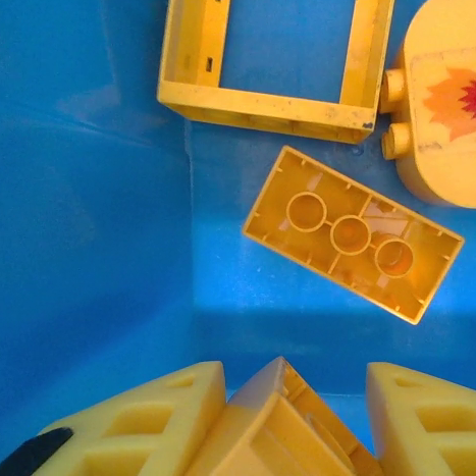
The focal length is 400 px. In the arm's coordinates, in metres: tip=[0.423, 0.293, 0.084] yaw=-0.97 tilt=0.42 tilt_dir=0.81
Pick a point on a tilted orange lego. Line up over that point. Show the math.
Tilted orange lego: at (280, 430)
Going straight down, the gripper lands at: (296, 382)
Gap right in the image: about 0.000 m
Gap up in the image: about 0.006 m, after correcting for the viewing angle (in raw pixels, the point is below the landing spot)
Image right, in the arm's axes = (cos(yaw), sin(yaw)) = (cos(-0.97), sin(-0.97)) = (0.565, -0.825)
Image up, in the arm's axes = (-sin(yaw), cos(yaw)) = (0.825, 0.565)
Move = gap right * image right + gap up * image up = 0.000 * (0.565, -0.825) + 0.006 * (0.825, 0.565) = (0.005, 0.003) m
New position = tip + move = (0.423, 0.293) + (0.005, 0.003) = (0.428, 0.296) m
Distance to move = sqrt(0.005^2 + 0.003^2) = 0.006 m
Lined up to begin with (within 0.02 m)? 0.006 < 0.02, so yes
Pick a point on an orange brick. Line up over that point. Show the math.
Orange brick: at (352, 234)
Going straight down, the gripper lands at: (296, 382)
Gap right in the image: about 0.015 m
Gap up in the image: about 0.033 m
Image right, in the arm's axes = (cos(yaw), sin(yaw)) = (cos(-0.97), sin(-0.97)) = (0.565, -0.825)
Image up, in the arm's axes = (-sin(yaw), cos(yaw)) = (0.825, 0.565)
Move = gap right * image right + gap up * image up = 0.015 * (0.565, -0.825) + 0.033 * (0.825, 0.565) = (0.036, 0.006) m
New position = tip + move = (0.423, 0.293) + (0.036, 0.006) = (0.459, 0.299) m
Distance to move = sqrt(0.036^2 + 0.006^2) = 0.036 m
Lined up to begin with (within 0.02 m)? 0.036 >= 0.02, so no
